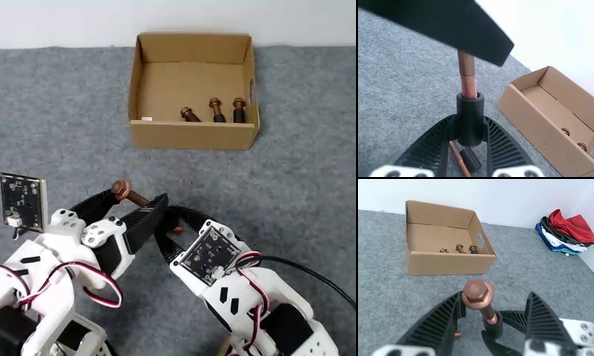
camera depth of the point at x=371, y=316: 273 mm
estimated depth of the point at x=571, y=282: 545 mm
greater camera distance (the point at x=395, y=189, the point at x=486, y=213): the point at x=486, y=213
direct distance the point at x=395, y=189–the point at x=534, y=281: 446 mm
the point at x=405, y=197-the point at x=565, y=269 closer to camera: the point at x=405, y=197
distance camera to the point at x=534, y=281: 480 mm
line length the point at x=486, y=213 to the point at x=571, y=282: 361 mm
